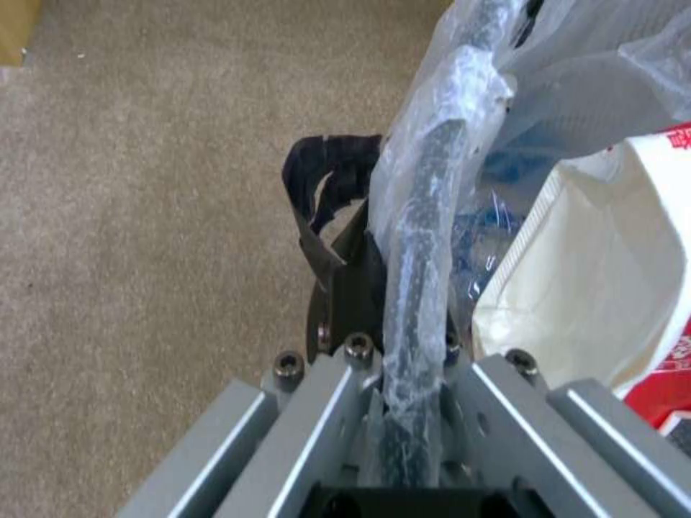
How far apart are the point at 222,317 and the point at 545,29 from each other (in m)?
0.376

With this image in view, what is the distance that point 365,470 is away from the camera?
9.3cm

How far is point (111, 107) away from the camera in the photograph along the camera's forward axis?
0.483m

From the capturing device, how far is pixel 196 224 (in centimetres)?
44.7

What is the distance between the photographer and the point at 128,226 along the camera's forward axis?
433 millimetres

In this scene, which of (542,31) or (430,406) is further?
(542,31)

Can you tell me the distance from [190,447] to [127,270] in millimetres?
412

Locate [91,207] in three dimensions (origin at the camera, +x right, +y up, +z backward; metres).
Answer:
(-0.314, 0.051, -0.434)

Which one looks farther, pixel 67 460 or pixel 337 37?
pixel 337 37

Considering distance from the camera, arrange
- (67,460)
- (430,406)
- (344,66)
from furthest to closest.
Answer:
(344,66)
(67,460)
(430,406)

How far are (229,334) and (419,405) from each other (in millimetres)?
357

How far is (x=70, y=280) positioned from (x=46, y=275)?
2.8cm

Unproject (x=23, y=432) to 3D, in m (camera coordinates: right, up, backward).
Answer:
(-0.323, -0.130, -0.352)

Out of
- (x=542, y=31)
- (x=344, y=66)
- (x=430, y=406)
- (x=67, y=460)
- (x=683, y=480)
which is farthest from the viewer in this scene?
(x=344, y=66)

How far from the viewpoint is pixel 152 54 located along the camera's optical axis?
1.712ft

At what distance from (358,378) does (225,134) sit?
1.512 ft

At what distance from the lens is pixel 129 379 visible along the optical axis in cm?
38.0

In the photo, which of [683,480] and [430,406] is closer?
[683,480]

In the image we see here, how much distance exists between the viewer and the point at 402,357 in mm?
94

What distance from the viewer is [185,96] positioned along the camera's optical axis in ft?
1.658

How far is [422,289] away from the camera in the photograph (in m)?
0.097

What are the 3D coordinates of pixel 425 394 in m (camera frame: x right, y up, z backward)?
(0.022, -0.026, -0.093)

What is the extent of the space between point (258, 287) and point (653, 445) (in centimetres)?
40.4
